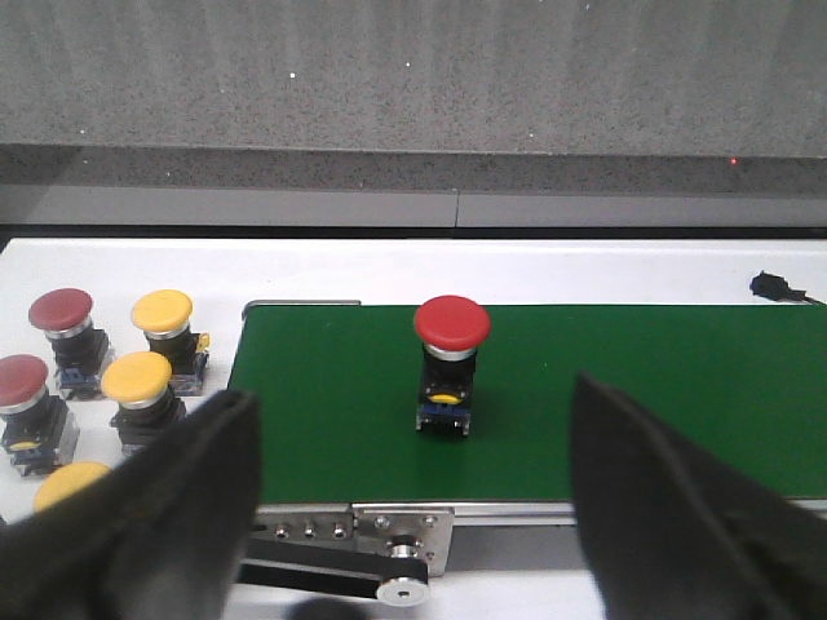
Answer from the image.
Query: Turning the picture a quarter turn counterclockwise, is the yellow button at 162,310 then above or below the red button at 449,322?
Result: Below
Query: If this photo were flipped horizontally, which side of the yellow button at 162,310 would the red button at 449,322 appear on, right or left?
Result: Left
